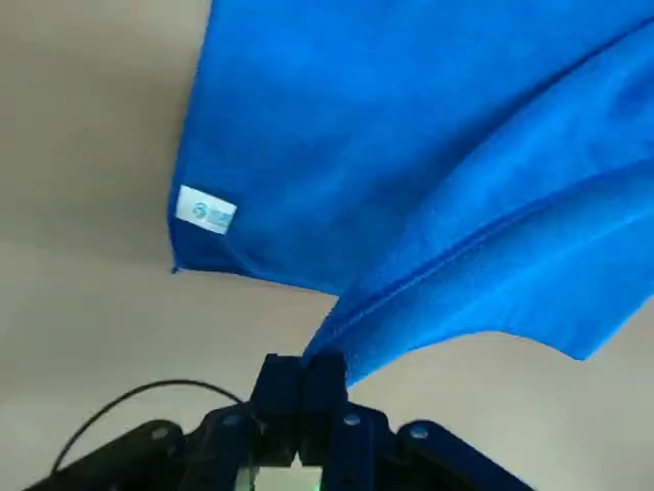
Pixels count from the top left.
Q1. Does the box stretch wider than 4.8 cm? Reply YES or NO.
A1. Not in this picture.

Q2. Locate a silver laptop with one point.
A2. Not found.

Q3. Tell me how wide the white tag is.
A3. 2.1 cm.

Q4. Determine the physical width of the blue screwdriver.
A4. Blue screwdriver not found.

